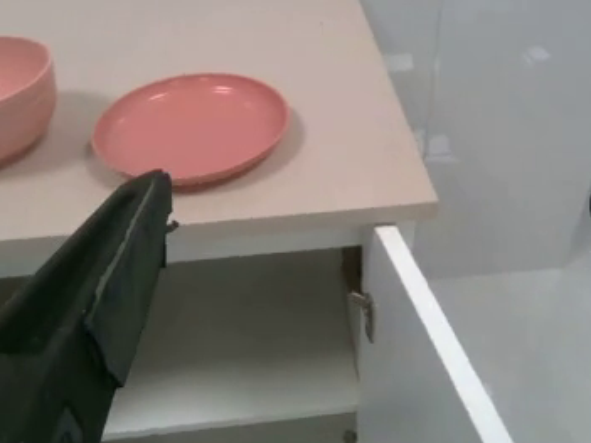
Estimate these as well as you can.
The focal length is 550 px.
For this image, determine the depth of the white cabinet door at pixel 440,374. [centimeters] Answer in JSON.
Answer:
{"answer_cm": 36.6}
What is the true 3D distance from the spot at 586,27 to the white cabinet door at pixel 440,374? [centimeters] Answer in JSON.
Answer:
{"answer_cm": 86.2}
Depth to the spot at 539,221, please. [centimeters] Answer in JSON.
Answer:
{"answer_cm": 130.3}
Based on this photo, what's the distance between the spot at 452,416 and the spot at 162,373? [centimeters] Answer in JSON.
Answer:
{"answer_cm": 49.3}
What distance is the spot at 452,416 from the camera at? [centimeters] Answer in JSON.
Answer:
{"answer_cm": 36.1}
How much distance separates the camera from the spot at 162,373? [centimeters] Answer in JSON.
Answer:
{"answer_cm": 75.9}
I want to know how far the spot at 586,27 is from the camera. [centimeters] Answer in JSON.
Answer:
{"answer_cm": 95.0}
